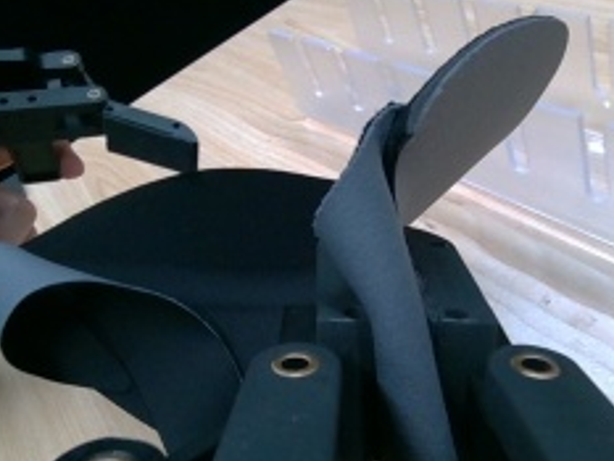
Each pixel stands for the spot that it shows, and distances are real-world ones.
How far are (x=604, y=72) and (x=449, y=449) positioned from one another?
0.25 m

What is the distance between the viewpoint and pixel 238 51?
1.712 feet

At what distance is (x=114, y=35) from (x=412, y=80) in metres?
0.65

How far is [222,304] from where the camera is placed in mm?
169

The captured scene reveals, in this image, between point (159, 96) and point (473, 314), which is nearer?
point (473, 314)

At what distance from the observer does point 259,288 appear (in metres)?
0.17

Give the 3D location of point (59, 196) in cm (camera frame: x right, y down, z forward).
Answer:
(-19.0, -2.6, 44.6)

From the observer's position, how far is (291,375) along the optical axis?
0.07m

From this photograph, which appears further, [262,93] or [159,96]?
[159,96]

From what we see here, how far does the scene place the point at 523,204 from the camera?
0.896 ft

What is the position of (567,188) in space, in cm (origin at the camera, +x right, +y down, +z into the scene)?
(11.2, -1.8, 24.1)

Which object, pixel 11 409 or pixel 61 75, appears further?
pixel 11 409

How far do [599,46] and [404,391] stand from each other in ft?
0.85

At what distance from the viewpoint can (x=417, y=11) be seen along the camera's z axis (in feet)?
1.12

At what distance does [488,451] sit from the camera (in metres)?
0.07

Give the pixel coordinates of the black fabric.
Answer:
(169,256)

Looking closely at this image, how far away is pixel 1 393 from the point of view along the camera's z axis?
1.020ft

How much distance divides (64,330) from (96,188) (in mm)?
284
